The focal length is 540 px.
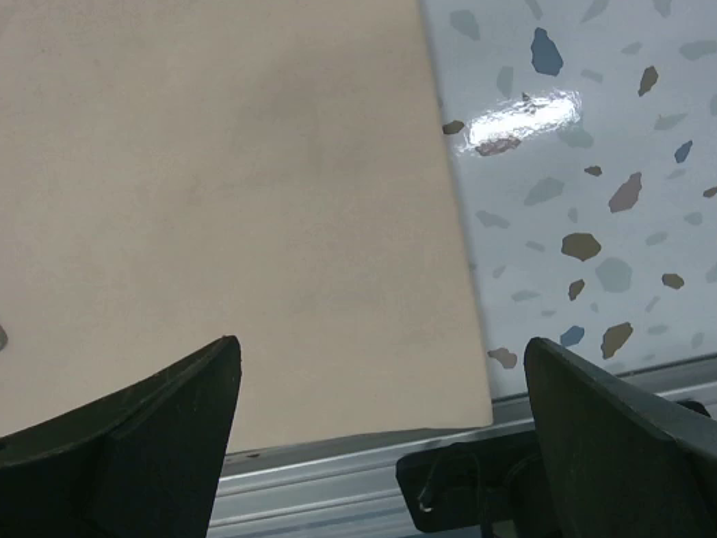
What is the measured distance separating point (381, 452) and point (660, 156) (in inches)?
9.52

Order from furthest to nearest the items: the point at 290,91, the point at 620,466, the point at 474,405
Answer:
the point at 474,405
the point at 290,91
the point at 620,466

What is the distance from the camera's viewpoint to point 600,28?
0.232 m

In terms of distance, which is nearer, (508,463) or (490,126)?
(490,126)

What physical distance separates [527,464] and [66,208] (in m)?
0.301

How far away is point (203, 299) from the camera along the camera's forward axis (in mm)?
304

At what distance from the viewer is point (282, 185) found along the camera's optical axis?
0.271 m

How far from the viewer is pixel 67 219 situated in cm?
28.6

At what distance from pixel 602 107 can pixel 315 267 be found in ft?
0.532

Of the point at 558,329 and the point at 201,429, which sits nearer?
the point at 201,429

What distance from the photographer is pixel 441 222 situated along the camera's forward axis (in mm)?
275

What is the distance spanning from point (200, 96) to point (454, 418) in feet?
0.758

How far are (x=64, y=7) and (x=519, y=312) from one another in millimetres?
264

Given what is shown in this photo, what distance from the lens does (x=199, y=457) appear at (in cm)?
11.7

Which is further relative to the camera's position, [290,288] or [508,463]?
[508,463]

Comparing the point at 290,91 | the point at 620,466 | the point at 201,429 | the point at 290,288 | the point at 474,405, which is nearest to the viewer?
the point at 620,466

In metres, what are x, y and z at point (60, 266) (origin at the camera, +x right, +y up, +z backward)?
(-0.162, 0.001, -0.300)

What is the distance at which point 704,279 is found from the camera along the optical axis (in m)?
0.283

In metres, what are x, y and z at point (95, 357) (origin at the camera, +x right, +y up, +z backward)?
(-0.158, -0.054, -0.328)

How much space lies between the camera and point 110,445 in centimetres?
8.1

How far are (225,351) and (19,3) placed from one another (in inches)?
8.00

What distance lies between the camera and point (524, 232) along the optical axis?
278 mm

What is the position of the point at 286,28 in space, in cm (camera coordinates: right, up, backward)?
(-3.1, 10.4, -23.8)
